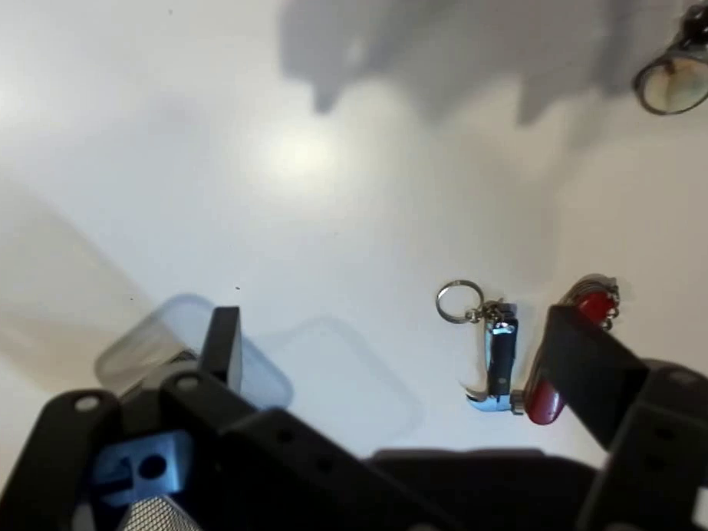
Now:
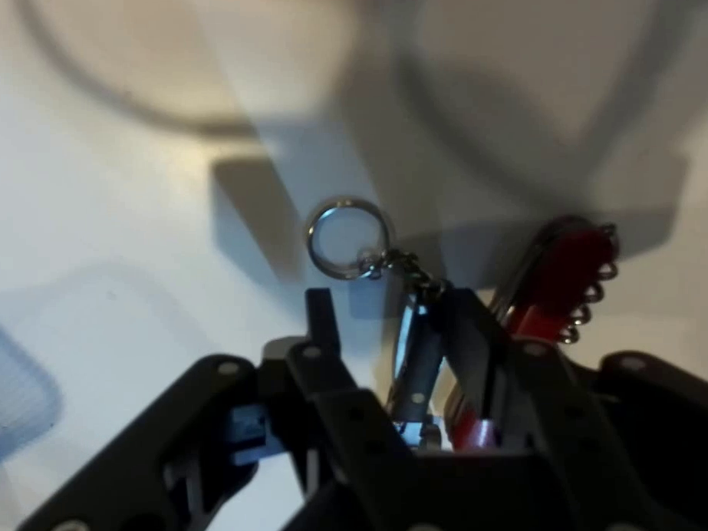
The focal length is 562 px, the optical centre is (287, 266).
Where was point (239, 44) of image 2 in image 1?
[398, 208]
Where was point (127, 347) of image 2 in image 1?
[332, 362]
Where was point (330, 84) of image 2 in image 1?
[447, 223]
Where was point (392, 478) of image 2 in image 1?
on the gripper
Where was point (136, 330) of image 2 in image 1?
[338, 353]
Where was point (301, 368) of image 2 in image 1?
on the gripper
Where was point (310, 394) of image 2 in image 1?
on the gripper
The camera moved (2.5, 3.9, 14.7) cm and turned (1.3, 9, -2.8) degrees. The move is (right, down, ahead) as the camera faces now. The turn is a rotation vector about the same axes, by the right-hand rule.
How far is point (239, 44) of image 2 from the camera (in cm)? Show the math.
In image 1: (398, 208)
Lens distortion: small
With the camera's turn undone = (398, 208) rotated by (-1.3, -9, 2.8) degrees = (311, 225)
Shift in y = 225 - 44 = 181 px
Pixels from centre = 225 - 266 = -41 px
Depth = (focal length · move down - pixels from centre · move ahead) / shift = (562 · 3.9 - (-41) · 14.7) / 181 = (2191.8 - (-602.7)) / 181 = 2794.5 / 181 = 15.4 cm
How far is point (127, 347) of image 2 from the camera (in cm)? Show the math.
In image 1: (332, 362)
Lens distortion: small
With the camera's turn undone = (332, 362) rotated by (-1.3, -9, 2.8) degrees = (238, 375)
Shift in x = 238 - 127 = 111 px
Pixels from centre = 238 - 287 = -49 px
Depth = (focal length · move right - pixels from centre · move ahead) / shift = (562 · 2.5 - (-49) · 14.7) / 111 = (1405 - (-720.3)) / 111 = 2125.3 / 111 = 19.1 cm
